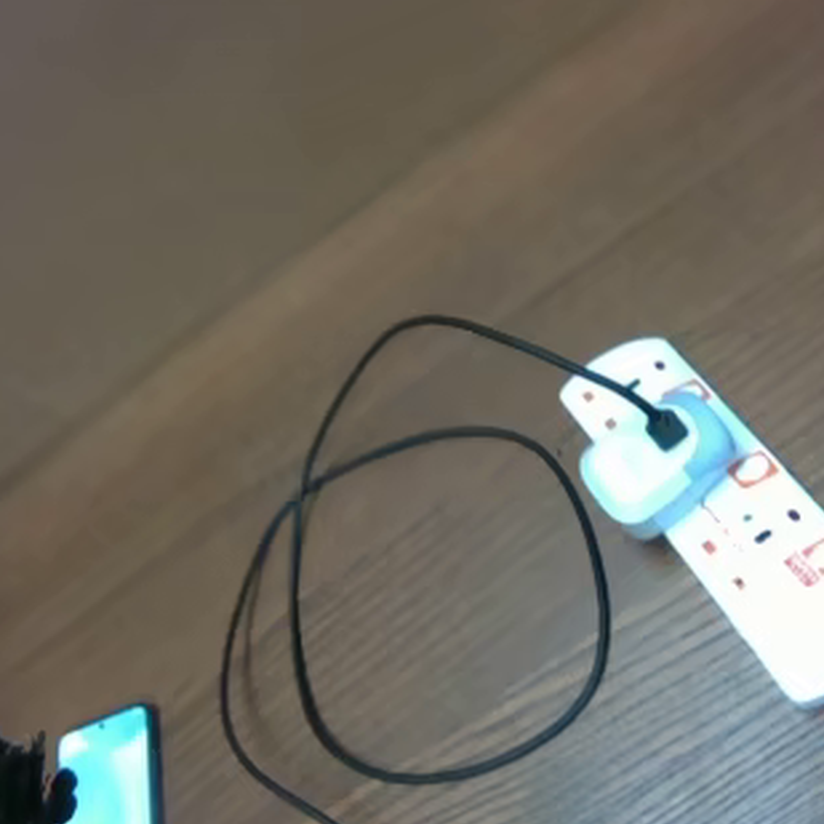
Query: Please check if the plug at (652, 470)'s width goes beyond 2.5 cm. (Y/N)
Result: Y.
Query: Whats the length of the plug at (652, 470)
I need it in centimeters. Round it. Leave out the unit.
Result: 7
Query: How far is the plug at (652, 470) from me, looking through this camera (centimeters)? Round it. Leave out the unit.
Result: 40
